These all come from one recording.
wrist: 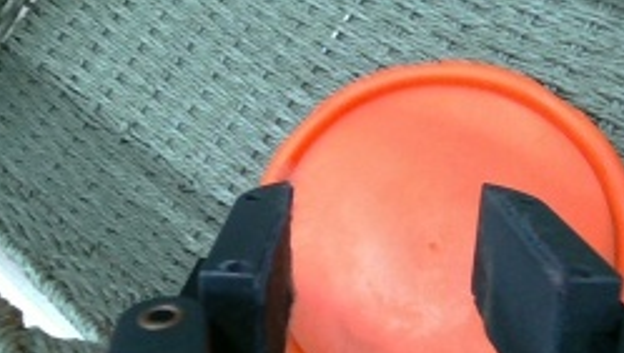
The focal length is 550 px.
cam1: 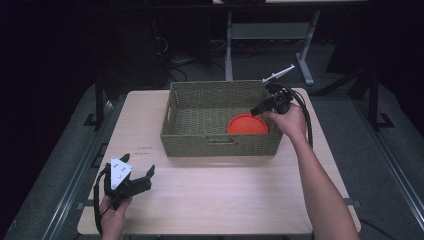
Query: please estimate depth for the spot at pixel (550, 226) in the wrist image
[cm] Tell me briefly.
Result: The depth is 8.3 centimeters.
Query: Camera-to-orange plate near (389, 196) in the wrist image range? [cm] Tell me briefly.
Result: About 21.3 centimeters.
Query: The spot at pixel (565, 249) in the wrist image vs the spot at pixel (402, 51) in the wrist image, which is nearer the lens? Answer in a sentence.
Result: The nearer one is the spot at pixel (565, 249) in the wrist image.
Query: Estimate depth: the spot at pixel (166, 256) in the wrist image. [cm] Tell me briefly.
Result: I'd estimate 26.7 centimeters.
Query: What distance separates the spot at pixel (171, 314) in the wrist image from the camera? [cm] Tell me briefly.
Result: Looks like 7.1 centimeters.
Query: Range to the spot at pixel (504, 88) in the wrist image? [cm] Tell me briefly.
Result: I'd say 20.8 centimeters.
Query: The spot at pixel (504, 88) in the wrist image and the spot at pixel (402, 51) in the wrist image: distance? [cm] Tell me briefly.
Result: They're about 6.4 centimeters apart.
